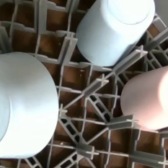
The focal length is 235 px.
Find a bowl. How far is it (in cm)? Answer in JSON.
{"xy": [6, 105], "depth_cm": 20.6}
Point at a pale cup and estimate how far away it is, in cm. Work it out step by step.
Location: (114, 23)
Endpoints: (92, 5), (138, 41)
Span in the image = sqrt((138 - 92)**2 + (41 - 5)**2) = 58 px
Physical span ~ 6.3 cm
Distance from the camera = focal length * physical span / span in the image = 235 * 6.3 / 58 = 25.5 cm
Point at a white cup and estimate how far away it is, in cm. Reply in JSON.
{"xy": [166, 95], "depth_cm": 22.2}
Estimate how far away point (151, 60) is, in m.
0.322
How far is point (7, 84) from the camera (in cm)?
20.8
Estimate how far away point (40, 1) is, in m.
0.249
